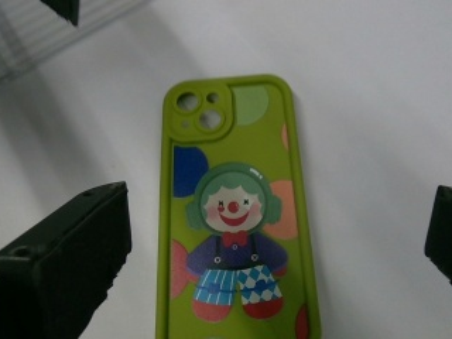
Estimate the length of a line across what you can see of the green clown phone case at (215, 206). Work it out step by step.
True span: about 7.3 cm
Edge pixels: (161, 206), (304, 206)
Span in pixels = 304 - 161 = 143 px
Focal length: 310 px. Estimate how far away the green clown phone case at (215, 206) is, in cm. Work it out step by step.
Distance from the camera = focal length * true span / span in pixels = 310 * 7.3 / 143 = 15.8 cm
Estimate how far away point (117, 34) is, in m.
0.216
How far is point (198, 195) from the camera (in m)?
0.161
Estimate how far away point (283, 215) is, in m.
0.154
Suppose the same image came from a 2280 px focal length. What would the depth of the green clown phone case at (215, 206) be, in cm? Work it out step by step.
Distance from the camera = focal length * true span / span in pixels = 2280 * 7.3 / 143 = 116.4 cm
